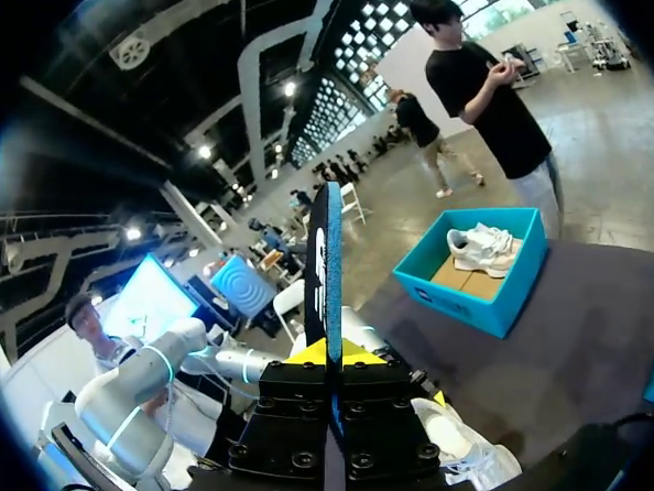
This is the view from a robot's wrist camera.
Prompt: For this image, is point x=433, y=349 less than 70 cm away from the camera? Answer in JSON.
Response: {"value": true}

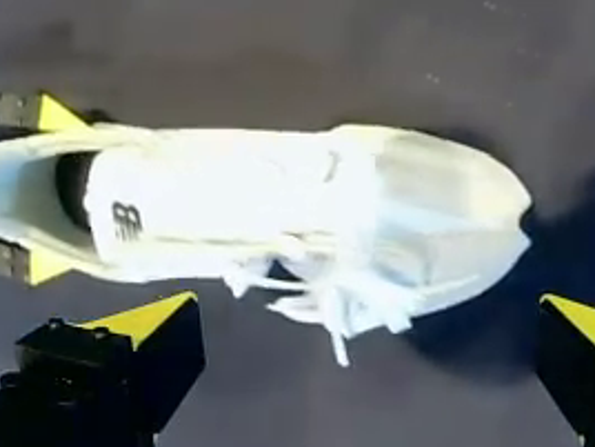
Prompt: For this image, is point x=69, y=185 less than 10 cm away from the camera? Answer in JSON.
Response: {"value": false}

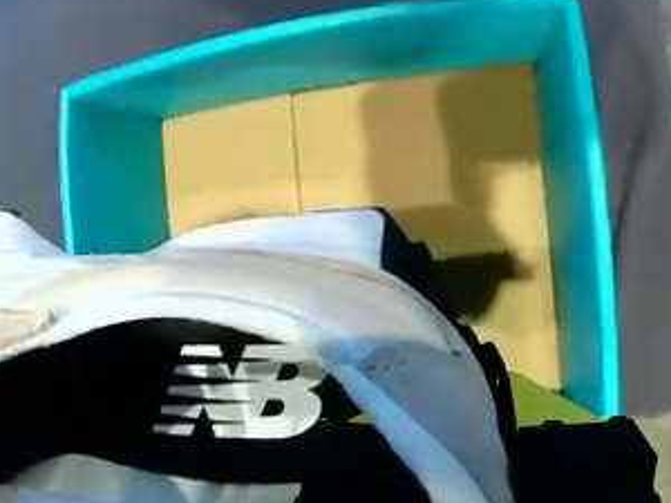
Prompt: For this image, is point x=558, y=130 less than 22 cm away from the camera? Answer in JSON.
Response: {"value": false}

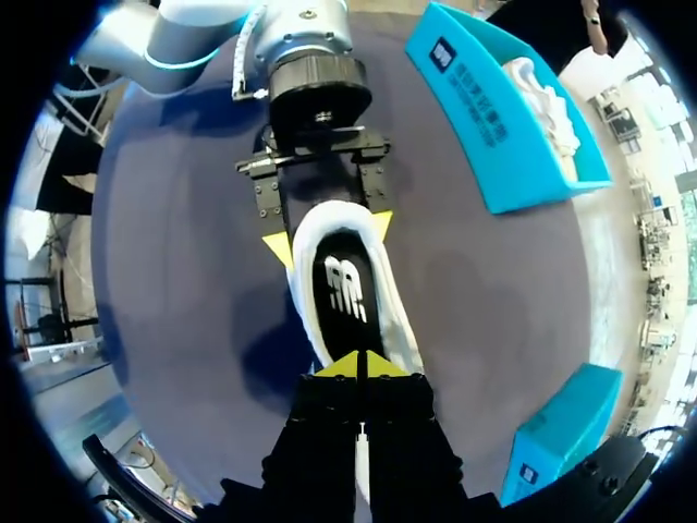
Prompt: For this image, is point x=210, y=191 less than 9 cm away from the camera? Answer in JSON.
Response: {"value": false}

